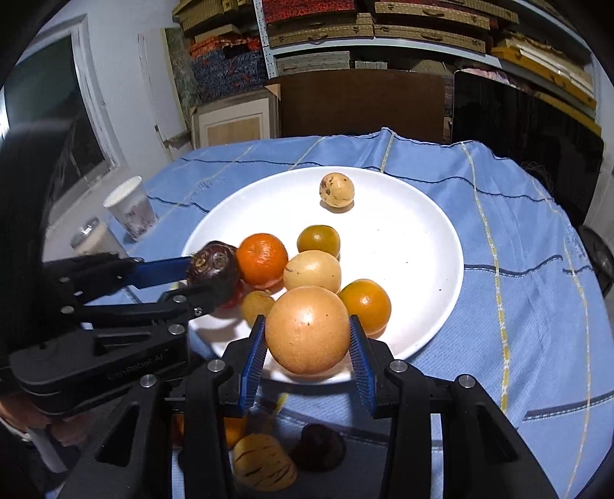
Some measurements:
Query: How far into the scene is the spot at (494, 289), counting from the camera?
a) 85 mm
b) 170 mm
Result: b
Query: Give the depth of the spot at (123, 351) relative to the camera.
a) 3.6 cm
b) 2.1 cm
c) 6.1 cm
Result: c
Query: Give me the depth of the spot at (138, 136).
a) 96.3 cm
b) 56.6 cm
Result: a
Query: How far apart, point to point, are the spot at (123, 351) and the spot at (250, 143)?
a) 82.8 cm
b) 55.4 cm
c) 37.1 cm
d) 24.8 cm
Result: b
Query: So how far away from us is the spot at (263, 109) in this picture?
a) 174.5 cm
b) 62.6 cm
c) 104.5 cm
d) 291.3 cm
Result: c
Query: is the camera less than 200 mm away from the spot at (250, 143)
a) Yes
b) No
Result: b
